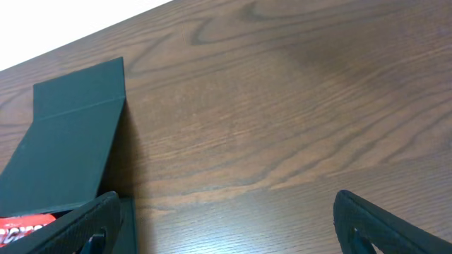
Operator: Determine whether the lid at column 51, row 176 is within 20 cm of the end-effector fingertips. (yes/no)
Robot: no
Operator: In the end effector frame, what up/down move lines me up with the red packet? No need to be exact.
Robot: 18 cm down
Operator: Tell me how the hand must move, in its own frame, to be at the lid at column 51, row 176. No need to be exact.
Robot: 25 cm left, 13 cm down, 19 cm forward
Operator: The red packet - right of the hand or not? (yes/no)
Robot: no
